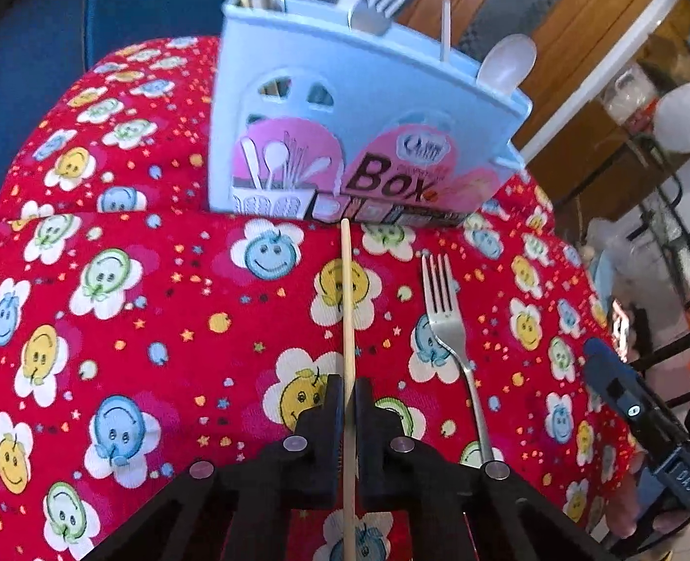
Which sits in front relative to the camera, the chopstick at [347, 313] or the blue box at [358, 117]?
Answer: the blue box
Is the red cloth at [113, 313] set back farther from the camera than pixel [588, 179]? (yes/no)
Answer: no
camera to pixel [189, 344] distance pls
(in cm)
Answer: ~11.5 cm
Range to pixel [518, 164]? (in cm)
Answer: ~16.9 cm
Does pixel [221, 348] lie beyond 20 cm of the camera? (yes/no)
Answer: no
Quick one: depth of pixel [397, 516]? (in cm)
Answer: ~10.3 cm
